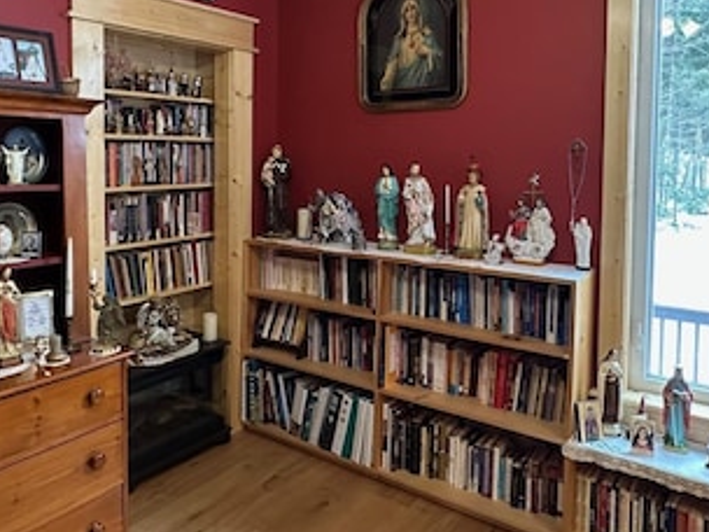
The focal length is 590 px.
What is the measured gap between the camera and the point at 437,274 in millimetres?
2607

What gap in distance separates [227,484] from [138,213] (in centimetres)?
127

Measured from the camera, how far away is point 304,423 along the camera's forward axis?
9.94 feet

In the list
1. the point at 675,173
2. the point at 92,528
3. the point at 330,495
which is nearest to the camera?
the point at 92,528

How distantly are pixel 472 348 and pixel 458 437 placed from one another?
37 centimetres

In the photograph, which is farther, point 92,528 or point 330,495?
point 330,495

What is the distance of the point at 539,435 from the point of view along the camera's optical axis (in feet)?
7.84

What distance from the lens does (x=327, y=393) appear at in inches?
115

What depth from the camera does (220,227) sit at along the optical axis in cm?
307

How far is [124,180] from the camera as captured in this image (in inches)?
101

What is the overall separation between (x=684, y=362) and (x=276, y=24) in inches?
96.5

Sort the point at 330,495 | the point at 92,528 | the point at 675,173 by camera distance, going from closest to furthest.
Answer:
the point at 92,528, the point at 675,173, the point at 330,495

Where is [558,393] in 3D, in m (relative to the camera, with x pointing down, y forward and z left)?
(0.46, 2.43, -0.77)

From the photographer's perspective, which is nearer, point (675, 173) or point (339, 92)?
point (675, 173)

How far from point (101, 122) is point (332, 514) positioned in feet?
6.12

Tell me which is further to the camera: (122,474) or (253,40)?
(253,40)

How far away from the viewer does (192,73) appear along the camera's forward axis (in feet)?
9.54

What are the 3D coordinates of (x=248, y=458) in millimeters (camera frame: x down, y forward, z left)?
(886, 2943, 524)

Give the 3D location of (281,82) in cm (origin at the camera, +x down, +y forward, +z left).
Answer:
(-103, 315, 42)

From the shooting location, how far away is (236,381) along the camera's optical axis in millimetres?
3160

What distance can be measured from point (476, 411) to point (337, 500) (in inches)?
27.7

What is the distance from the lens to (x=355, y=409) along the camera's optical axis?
2854 mm

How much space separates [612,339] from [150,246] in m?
2.02
